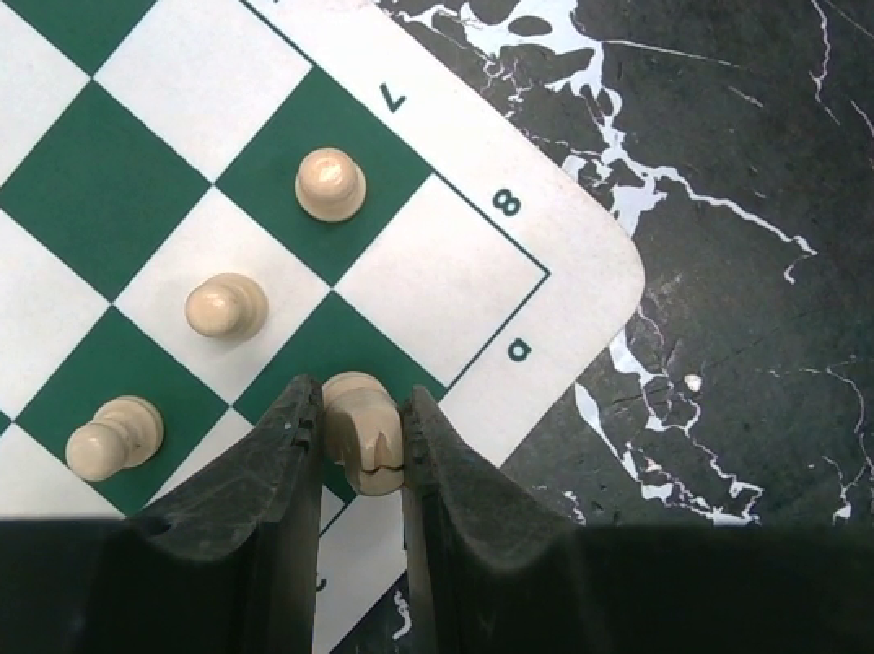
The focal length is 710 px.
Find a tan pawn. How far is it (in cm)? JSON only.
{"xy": [331, 183], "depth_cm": 14.1}
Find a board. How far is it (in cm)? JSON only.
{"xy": [18, 101], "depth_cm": 16.1}
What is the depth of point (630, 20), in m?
0.17
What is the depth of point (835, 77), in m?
0.17
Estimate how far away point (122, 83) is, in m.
0.16
